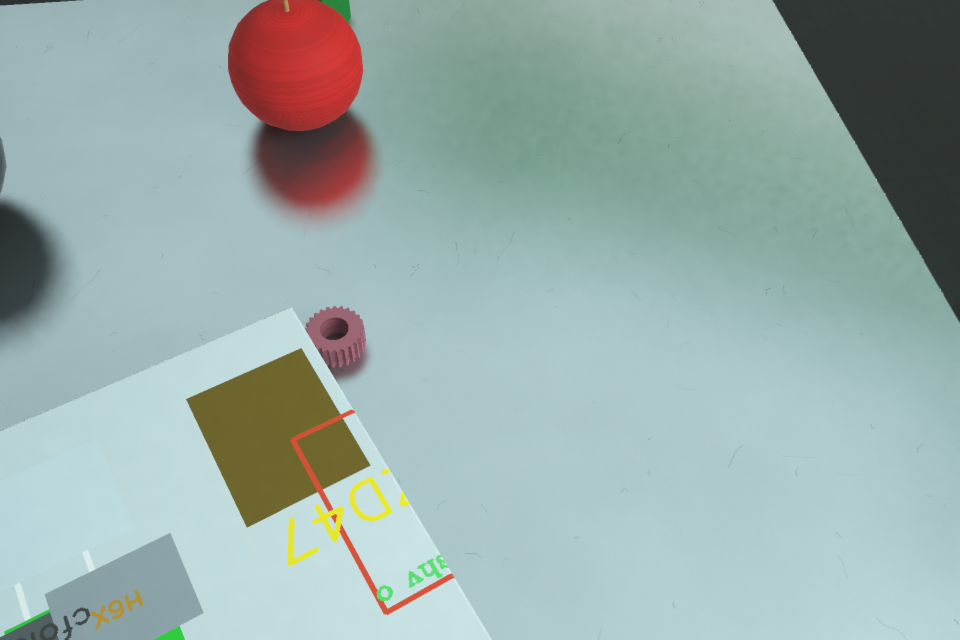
estimated depth of the gear located at x=337, y=324: 379 millimeters
the surface at x=894, y=224 depth: 426 millimeters
farther target (the surface at x=348, y=437, the surface at x=606, y=242): the surface at x=606, y=242
the surface at x=257, y=109 observed depth: 434 millimeters
the surface at x=242, y=47 depth beyond the surface at x=529, y=639: 117 millimeters
the surface at x=352, y=63 z distance from camera: 434 millimeters
